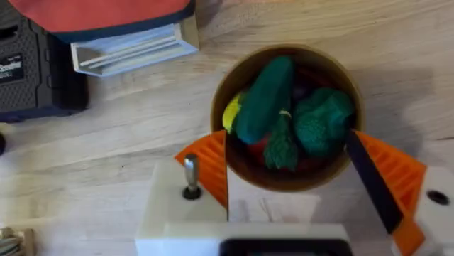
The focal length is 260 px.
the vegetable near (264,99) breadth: 36 mm
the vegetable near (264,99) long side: 89 mm
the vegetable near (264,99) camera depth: 241 mm
